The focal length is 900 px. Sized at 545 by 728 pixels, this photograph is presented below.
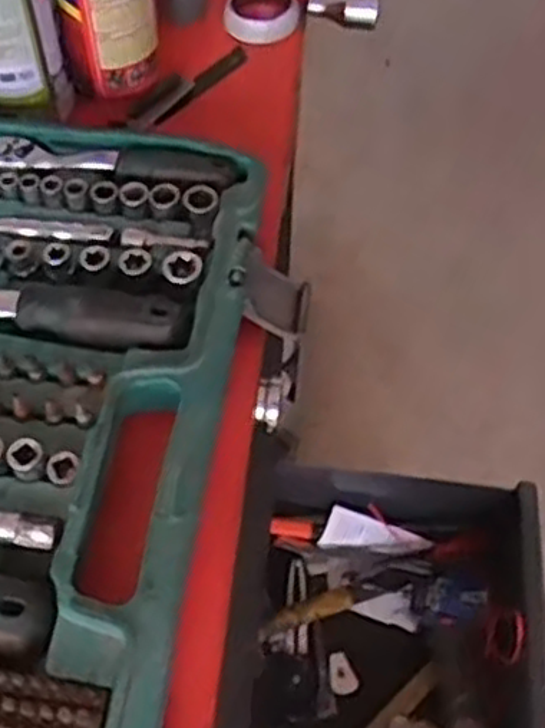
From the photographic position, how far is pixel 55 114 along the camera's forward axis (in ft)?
1.974

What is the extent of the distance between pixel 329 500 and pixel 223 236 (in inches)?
33.31

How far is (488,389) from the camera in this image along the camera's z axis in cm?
195.3

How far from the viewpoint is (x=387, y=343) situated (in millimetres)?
1927

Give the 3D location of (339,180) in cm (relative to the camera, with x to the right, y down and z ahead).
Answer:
(15.0, -42.2, 211.9)

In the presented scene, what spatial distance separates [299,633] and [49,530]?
86.4 centimetres

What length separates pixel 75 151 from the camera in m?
0.545

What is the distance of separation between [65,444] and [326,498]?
88.9 centimetres

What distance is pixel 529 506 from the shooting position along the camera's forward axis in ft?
3.882

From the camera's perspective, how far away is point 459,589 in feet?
3.951

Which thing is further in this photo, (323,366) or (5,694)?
(323,366)

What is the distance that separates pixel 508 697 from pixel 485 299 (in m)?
1.100

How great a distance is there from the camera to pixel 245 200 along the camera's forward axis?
0.512 meters

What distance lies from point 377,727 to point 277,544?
0.270 m

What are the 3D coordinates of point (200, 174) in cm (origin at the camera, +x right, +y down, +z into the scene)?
(-4.3, -10.9, 52.2)

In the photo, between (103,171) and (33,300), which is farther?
(103,171)

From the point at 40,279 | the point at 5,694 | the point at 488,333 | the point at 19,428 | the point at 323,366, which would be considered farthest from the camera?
the point at 488,333

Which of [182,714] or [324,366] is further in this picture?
[324,366]

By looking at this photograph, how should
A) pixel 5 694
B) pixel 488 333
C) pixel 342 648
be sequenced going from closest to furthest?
pixel 5 694 → pixel 342 648 → pixel 488 333

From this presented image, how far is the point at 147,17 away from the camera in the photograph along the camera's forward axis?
0.586 metres

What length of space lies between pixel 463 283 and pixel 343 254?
0.280 meters

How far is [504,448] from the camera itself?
6.162 ft

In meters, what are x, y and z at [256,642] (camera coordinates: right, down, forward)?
(-0.023, 0.373, 1.191)
